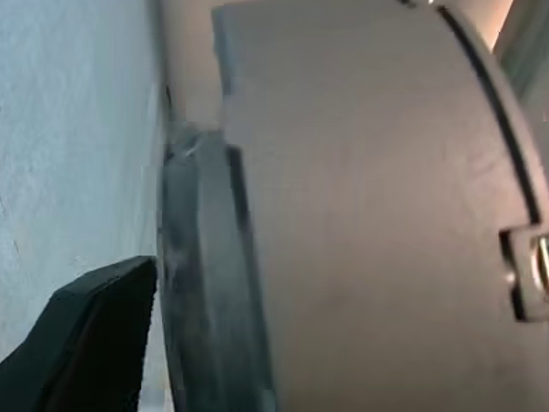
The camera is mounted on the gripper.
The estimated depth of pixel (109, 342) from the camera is three inches.
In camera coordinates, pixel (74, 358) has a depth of three inches.
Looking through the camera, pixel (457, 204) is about three inches away.
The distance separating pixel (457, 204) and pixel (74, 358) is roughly two inches.
